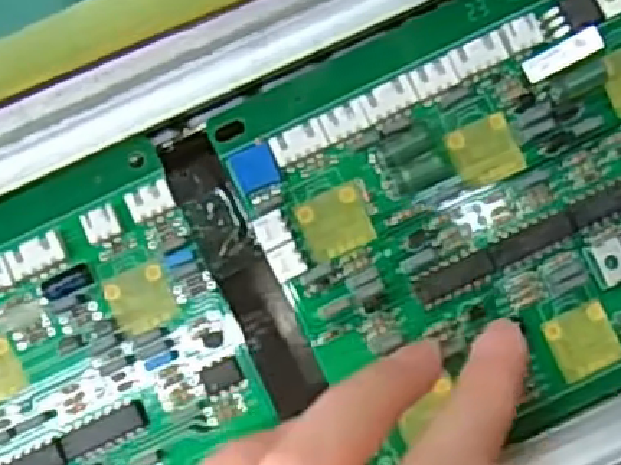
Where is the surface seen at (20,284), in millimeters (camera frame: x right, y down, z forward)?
(-68, 12, 212)

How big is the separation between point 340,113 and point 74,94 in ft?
0.203

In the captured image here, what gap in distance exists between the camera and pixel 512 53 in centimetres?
21.2

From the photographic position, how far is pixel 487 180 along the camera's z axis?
21.5cm

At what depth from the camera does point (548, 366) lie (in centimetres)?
21.2

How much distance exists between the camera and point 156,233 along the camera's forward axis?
214 millimetres

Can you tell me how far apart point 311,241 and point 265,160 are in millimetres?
22

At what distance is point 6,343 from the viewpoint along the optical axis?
213 millimetres

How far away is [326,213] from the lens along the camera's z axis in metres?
0.215

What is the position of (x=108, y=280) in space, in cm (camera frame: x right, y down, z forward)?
(-4.8, 1.1, 21.3)

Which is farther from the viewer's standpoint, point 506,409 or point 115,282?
point 115,282

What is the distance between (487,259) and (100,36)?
10.2 cm

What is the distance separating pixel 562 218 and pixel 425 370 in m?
0.054

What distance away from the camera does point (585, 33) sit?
0.686 feet

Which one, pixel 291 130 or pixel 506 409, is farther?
pixel 291 130

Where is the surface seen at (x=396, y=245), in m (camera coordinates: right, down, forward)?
(0.020, 0.003, 0.213)

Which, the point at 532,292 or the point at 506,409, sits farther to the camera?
the point at 532,292

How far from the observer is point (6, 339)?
0.213 meters

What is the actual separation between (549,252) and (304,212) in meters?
0.058

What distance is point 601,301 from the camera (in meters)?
0.212

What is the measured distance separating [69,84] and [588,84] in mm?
120
